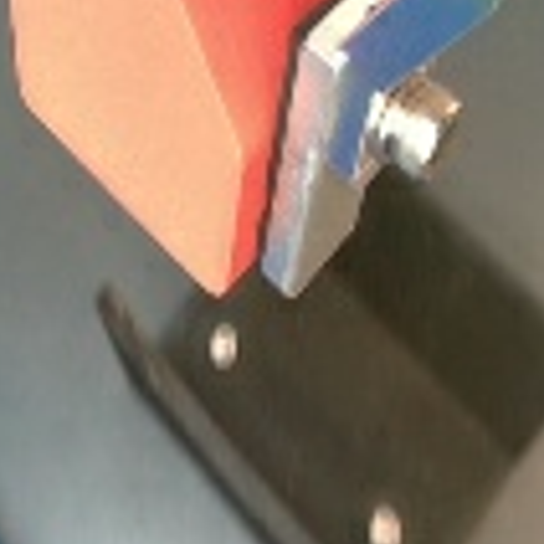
1. Can you tell how far point (495,520) is from the camera? (Unit: m) Digits only.
0.30
2. Kindly provide the distance between point (53,387) and point (279,182). (Unit: m) Digits only.
0.21
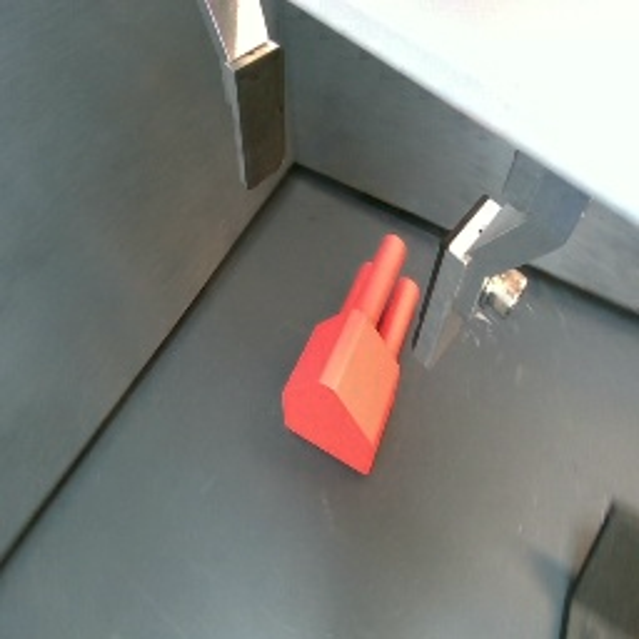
3. Can you tell how far point (43,233) is from the camera? (Unit: m) Digits only.
0.22
4. Kindly provide the distance between point (288,552) and point (43,233). (Unit: m) Digits only.
0.19
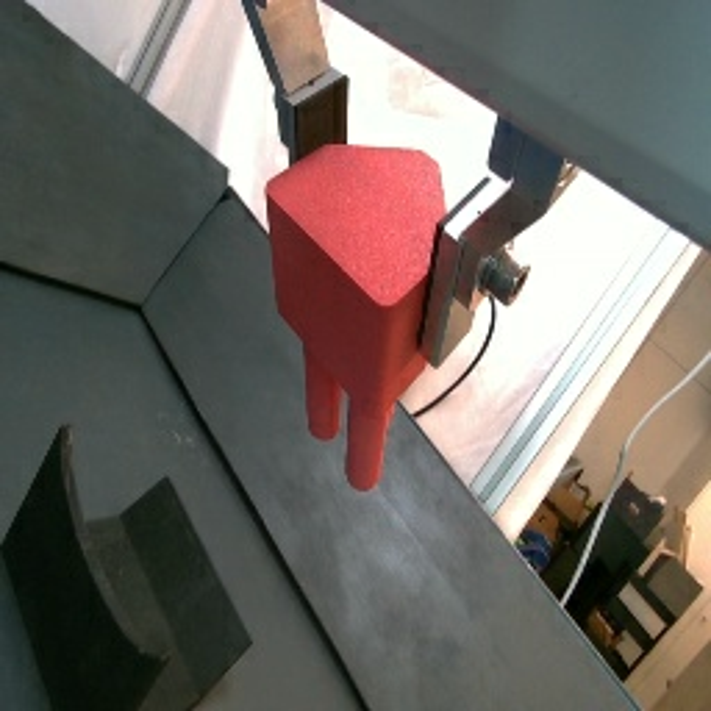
5. Can you tell how far point (612,534) is from the camera? (Unit: m) Digits only.
3.52
6. Kindly provide the distance between point (612,534) and point (229,293). (Unit: m) Digits only.
3.91
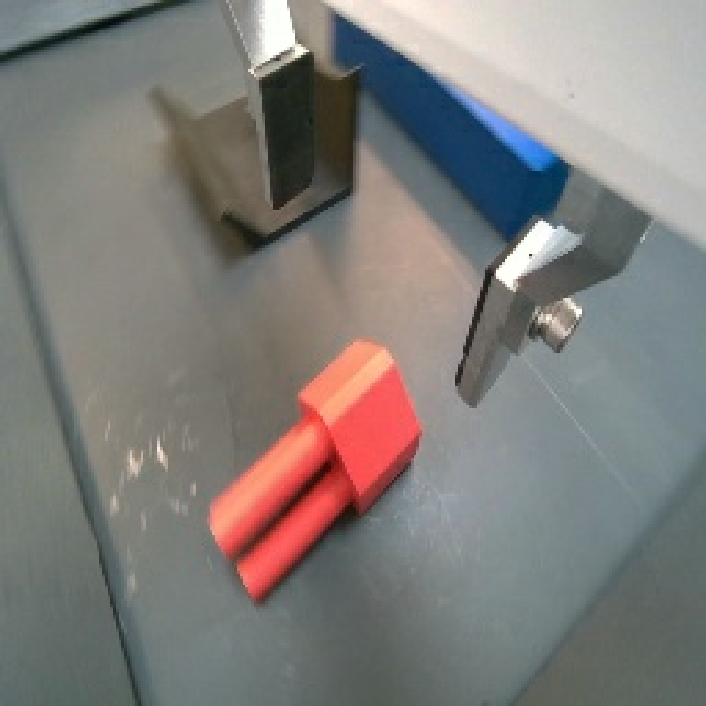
7. Can you tell how far point (133,255) is from the camera? (Unit: m) Digits only.
0.30
8. Kindly provide the distance between point (641,594) and point (566,213). (Unit: m) Digits only.
0.17
